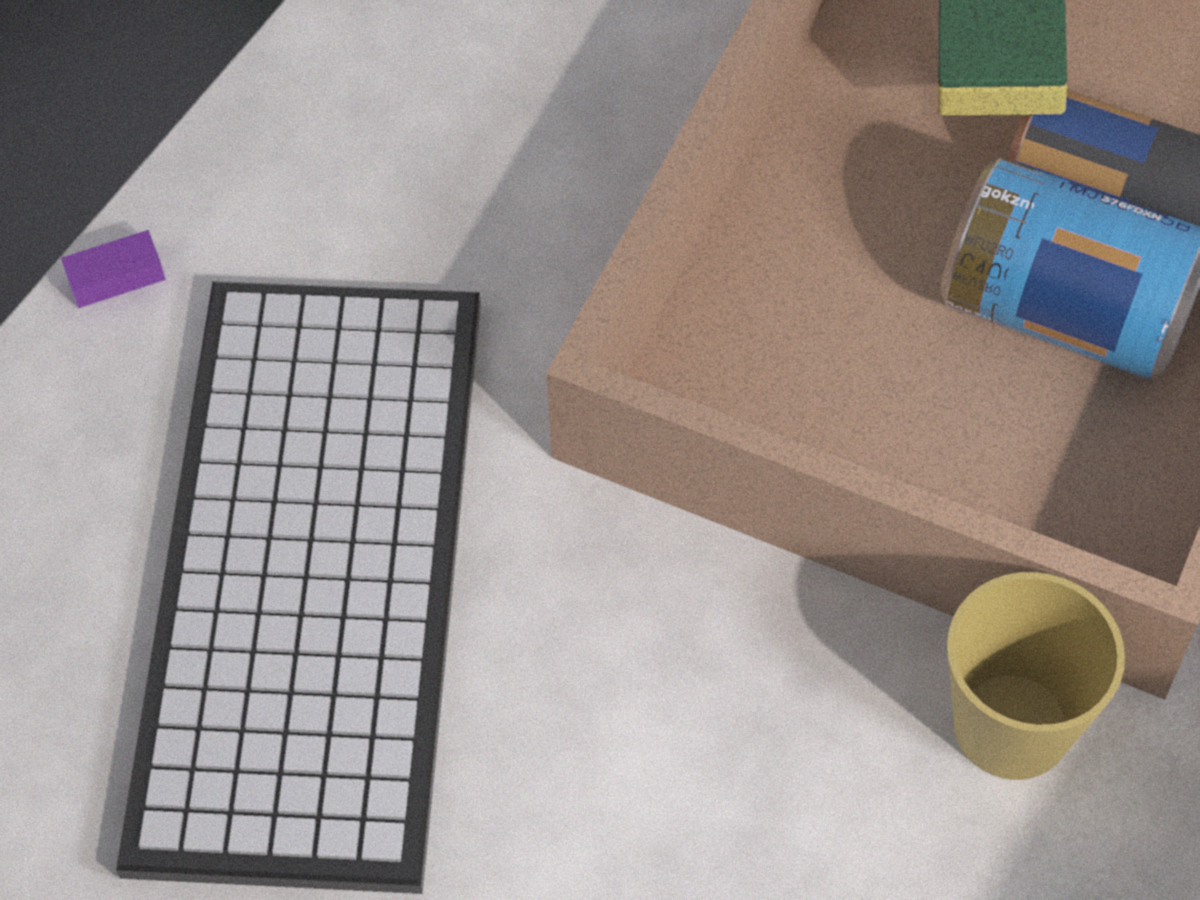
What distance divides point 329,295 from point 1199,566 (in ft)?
1.41

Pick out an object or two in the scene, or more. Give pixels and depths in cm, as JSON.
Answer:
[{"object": "keyboard", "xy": [307, 593], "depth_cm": 112.4}, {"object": "block", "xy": [113, 268], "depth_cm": 121.5}]

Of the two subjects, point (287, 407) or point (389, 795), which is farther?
point (287, 407)

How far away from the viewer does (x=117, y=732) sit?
1110 mm

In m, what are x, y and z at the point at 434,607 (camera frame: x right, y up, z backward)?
(-0.074, -0.070, -1.123)

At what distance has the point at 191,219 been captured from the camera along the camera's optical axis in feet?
4.10

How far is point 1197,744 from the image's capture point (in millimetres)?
1099

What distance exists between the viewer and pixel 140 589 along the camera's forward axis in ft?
3.76

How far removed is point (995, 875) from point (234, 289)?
0.45 m

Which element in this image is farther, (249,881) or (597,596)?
(597,596)

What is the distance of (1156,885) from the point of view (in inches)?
42.01

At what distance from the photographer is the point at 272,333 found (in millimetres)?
1194

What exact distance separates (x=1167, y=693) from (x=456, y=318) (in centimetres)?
37.2

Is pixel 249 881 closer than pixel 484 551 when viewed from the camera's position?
Yes

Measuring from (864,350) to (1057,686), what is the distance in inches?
7.70

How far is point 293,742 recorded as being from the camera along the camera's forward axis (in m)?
1.09

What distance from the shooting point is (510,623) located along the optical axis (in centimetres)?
113.4

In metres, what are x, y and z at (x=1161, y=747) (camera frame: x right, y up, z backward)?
(0.245, -0.130, -1.099)
